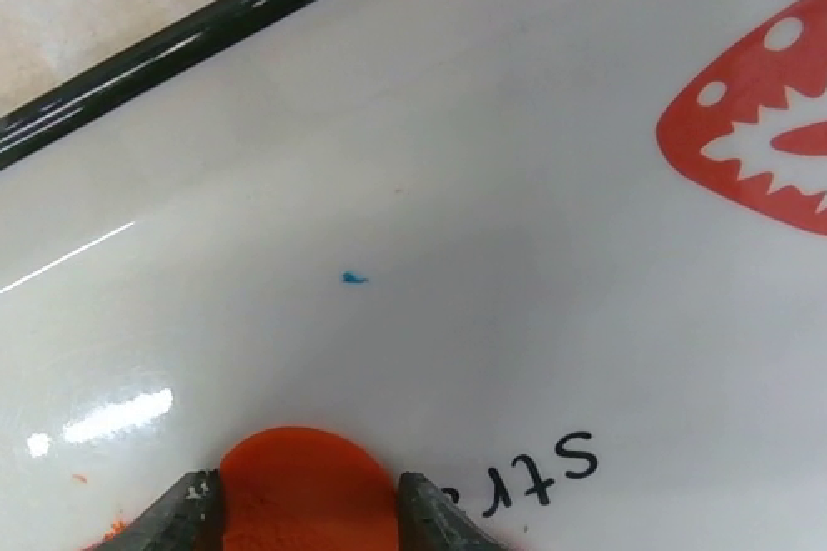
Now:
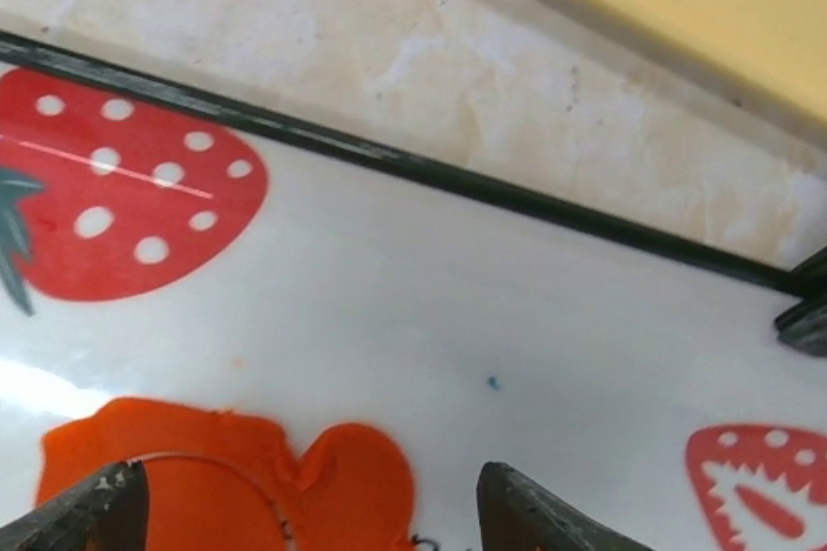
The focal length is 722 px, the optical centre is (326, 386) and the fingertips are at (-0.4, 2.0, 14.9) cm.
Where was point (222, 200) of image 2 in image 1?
out of view
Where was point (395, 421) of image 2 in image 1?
[283, 404]
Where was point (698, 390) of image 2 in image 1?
[625, 65]
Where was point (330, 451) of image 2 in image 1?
[245, 491]
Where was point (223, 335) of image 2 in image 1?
[43, 464]
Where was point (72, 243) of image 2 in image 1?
out of view
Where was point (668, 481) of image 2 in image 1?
[674, 213]
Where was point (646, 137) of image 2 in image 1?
out of view
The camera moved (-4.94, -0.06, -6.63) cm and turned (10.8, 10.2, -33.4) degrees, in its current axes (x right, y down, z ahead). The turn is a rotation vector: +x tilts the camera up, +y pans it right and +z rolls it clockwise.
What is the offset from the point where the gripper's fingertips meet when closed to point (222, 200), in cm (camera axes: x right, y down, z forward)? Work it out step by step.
In image 1: out of view, so can't triangulate
Depth by eye ≈ 19.0 cm
Right of the camera = (x − centre x) × depth ÷ focal length = (222 − 326) × 19.0 ÷ 722 = -2.7 cm
Down from the camera = (y − centre y) × depth ÷ focal length = (200 − 386) × 19.0 ÷ 722 = -4.9 cm
From the fingertips = (right, down, depth) − fingertips = (-2.7, -4.9, 19.0) − (-0.4, 2.0, 14.9) = (-2.3, -6.9, 4.1) cm
Would the fingertips close on that exact spot? no
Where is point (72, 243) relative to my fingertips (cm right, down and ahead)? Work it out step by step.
In image 1: out of view, so can't triangulate
Depth by eye ≈ 19.1 cm
Right of the camera = (x − centre x) × depth ÷ focal length = (72 − 326) × 19.1 ÷ 722 = -6.7 cm
Down from the camera = (y − centre y) × depth ÷ focal length = (243 − 386) × 19.1 ÷ 722 = -3.8 cm
From the fingertips = (right, down, depth) − fingertips = (-6.7, -3.8, 19.1) − (-0.4, 2.0, 14.9) = (-6.3, -5.8, 4.2) cm
Would the fingertips close on that exact spot? no
